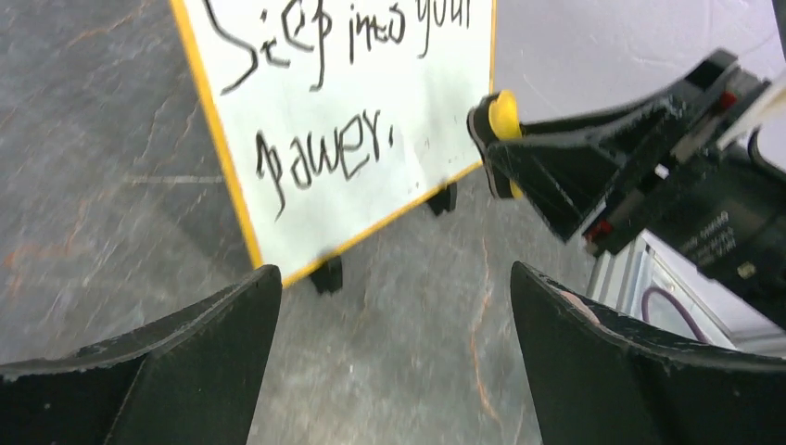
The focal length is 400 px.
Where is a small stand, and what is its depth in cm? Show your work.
Pixel: (325, 277)
Opposite edges: (323, 263), (337, 291)
Size in the image = sqrt((337 - 323)**2 + (291 - 263)**2) = 31 px
True size ~ 2.5 cm
Depth = focal length * true size / size in the image = 400 * 2.5 / 31 = 32.3 cm
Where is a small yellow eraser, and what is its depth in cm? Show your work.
Pixel: (503, 108)
Opposite edges: (499, 92), (507, 138)
Size in the image = sqrt((507 - 499)**2 + (138 - 92)**2) = 47 px
True size ~ 3.0 cm
Depth = focal length * true size / size in the image = 400 * 3.0 / 47 = 25.5 cm
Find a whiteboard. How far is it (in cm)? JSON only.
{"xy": [342, 82], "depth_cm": 27.5}
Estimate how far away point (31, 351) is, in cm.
22.5
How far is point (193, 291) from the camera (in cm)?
27.7
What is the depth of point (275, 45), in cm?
23.1
